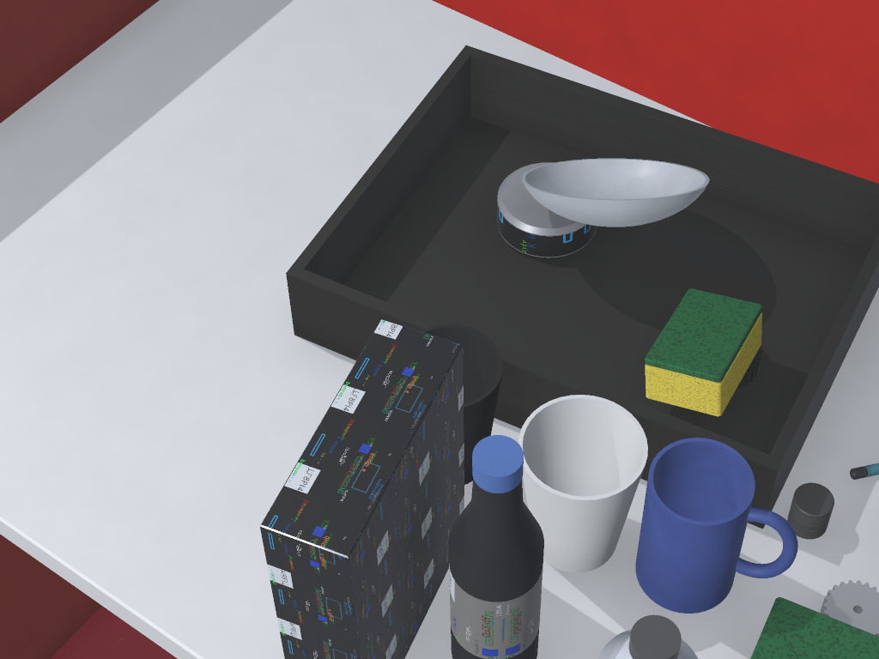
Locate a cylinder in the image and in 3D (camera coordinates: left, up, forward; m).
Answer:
[810,510], at (-0.264, -0.129, 1.153)

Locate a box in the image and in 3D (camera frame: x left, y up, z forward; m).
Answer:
(372, 504), at (0.039, -0.101, 0.937)

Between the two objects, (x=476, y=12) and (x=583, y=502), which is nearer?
(x=583, y=502)

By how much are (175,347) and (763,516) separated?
1.625ft

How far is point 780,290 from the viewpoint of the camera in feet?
4.343

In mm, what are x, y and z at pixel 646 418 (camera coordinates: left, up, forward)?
(-148, -63, 1155)

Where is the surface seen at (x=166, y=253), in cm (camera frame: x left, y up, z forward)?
(23.0, 6.4, 136.6)

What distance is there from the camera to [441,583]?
1.157 meters

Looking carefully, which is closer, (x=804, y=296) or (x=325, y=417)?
(x=325, y=417)

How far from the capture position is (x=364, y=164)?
1430 millimetres

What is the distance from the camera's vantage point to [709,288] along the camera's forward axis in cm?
132.6

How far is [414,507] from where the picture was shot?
3.342ft

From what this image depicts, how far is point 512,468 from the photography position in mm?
939

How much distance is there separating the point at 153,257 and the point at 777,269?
1.707 feet

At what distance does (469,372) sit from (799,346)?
28.2 cm

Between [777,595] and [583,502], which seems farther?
[777,595]

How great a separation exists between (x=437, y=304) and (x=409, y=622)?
31.3cm

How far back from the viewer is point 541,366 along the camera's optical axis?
118.6 cm

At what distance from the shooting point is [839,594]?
3.686 feet
